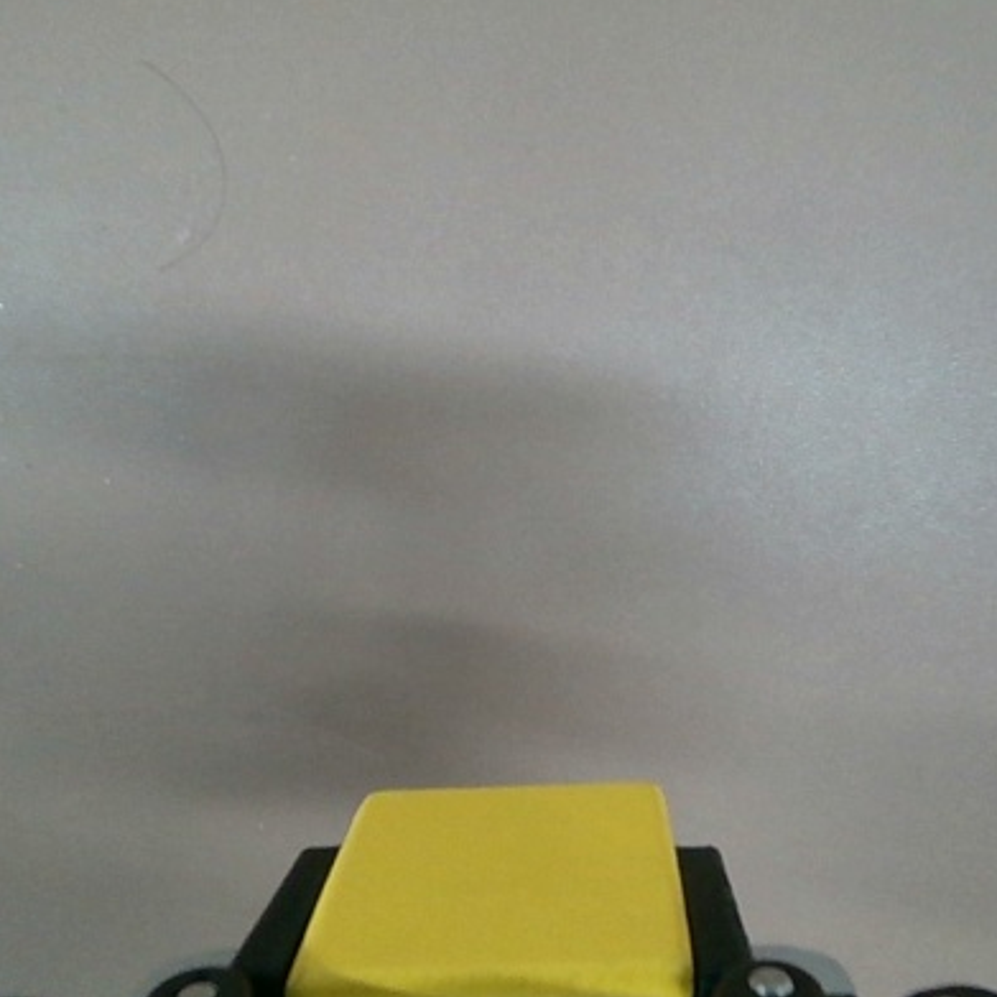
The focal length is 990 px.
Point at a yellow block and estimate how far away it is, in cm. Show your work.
Position in the image: (493, 977)
Edges: (297, 962), (689, 962)
Size in the image = 689 - 297 = 392 px
True size: about 4.8 cm
Distance from the camera = focal length * true size / size in the image = 990 * 4.8 / 392 = 12.1 cm
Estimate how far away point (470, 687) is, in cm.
28.9
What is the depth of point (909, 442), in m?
0.28
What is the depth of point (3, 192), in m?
0.28
